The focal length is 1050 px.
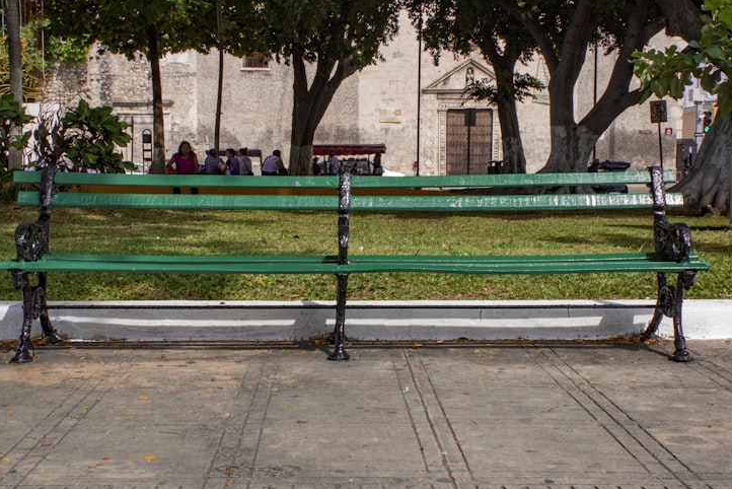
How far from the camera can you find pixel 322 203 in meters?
6.30

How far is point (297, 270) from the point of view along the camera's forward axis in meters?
5.97

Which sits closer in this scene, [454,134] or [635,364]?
[635,364]

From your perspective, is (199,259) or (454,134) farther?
(454,134)

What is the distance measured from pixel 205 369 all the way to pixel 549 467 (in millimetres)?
2296

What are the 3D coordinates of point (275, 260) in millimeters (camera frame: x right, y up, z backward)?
(-540, -94, -6250)

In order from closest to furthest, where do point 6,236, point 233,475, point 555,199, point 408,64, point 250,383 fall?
point 233,475 < point 250,383 < point 555,199 < point 6,236 < point 408,64

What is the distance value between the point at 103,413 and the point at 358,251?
543 cm

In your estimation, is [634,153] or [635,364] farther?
[634,153]

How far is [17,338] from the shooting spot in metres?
6.38

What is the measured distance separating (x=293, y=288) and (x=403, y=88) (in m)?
41.9

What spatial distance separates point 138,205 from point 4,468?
2509 mm

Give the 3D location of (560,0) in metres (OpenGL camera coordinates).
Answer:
(4.47, 5.61, -24.32)

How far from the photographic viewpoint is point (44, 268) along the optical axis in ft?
19.0

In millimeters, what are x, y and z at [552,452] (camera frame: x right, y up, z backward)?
(743, -832, -4201)

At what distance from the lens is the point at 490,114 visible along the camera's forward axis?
4943 cm

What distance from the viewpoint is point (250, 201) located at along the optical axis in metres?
6.08

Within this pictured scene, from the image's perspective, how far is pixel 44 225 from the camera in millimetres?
6207

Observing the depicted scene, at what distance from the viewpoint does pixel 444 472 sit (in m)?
3.95

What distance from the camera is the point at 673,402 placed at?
198 inches

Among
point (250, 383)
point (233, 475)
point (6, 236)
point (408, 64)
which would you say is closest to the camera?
point (233, 475)

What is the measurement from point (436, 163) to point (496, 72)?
20.9 metres

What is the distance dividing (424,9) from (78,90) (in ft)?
74.1
